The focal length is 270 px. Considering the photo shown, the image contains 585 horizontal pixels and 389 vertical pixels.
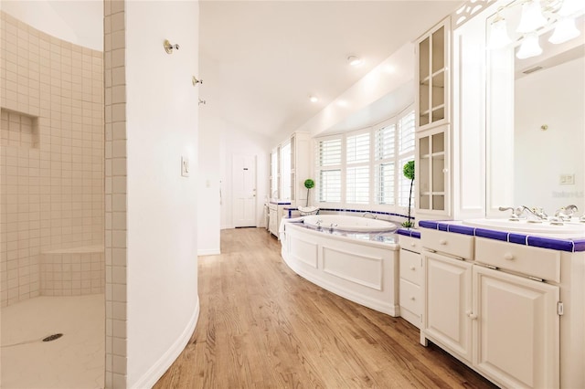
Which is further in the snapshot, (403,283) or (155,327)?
(403,283)

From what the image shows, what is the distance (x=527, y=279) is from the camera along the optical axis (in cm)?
117

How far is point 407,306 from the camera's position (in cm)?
208

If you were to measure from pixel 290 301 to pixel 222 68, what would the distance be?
11.6 feet

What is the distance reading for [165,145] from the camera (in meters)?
1.56

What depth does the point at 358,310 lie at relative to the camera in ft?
7.55

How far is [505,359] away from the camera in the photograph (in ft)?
4.08

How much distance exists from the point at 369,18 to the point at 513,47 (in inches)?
44.9

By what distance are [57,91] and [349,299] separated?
3.38 metres

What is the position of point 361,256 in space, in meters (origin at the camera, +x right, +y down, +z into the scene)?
(0.61, 0.54, 2.41)

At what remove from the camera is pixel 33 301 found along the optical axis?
2.35 metres

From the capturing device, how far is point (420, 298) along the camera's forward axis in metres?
1.88

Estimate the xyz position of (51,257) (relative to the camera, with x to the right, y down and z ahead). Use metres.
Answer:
(-2.19, 0.57, 2.48)

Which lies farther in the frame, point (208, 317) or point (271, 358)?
point (208, 317)

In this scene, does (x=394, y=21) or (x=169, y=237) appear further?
(x=394, y=21)

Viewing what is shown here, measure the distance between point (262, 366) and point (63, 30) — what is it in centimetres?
370

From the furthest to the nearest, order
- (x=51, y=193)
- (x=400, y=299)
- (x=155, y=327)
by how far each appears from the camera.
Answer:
1. (x=51, y=193)
2. (x=400, y=299)
3. (x=155, y=327)

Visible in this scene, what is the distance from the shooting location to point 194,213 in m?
2.20

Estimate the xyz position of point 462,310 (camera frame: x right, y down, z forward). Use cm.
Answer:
(91, 63, 147)

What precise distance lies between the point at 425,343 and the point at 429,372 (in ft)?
0.85

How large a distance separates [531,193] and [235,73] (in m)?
4.01

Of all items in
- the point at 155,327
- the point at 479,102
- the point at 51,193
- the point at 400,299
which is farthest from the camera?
the point at 51,193

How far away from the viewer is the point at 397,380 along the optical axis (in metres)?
1.44
